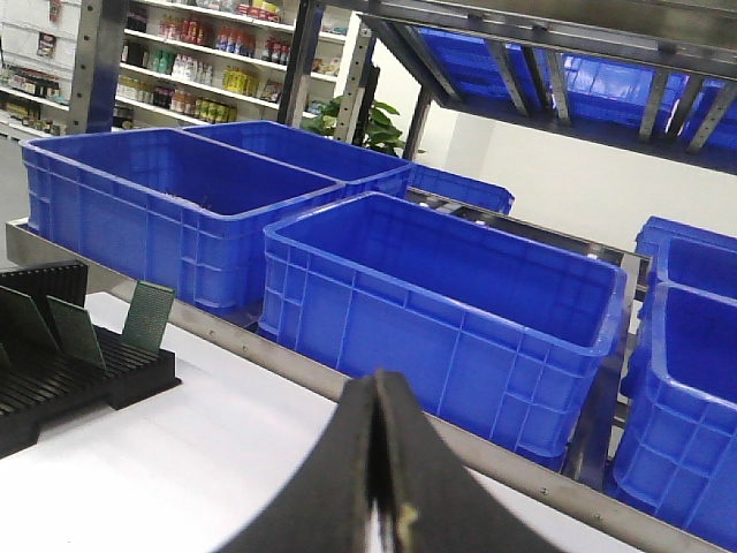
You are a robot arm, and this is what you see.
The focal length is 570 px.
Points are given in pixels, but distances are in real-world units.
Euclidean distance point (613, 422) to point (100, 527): 60 centimeters
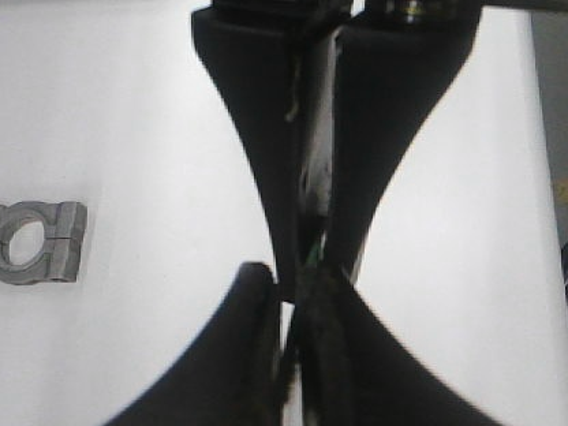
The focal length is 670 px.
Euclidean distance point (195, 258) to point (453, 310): 12 centimeters
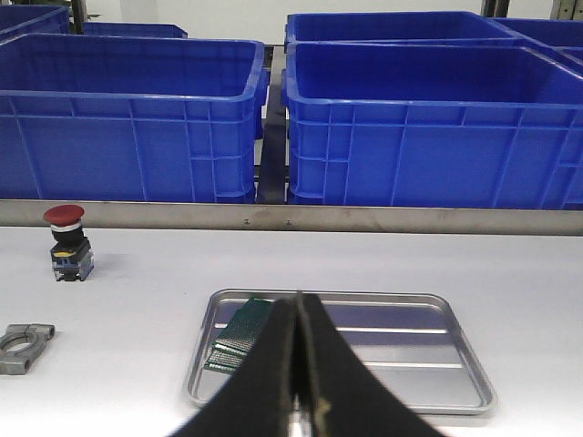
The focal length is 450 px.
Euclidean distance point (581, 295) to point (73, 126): 61 centimeters
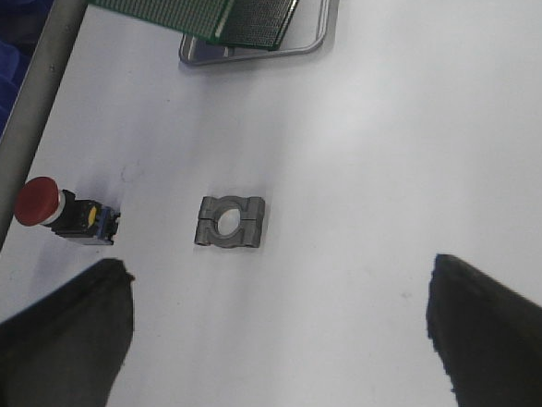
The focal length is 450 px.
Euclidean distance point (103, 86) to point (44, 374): 44 centimeters
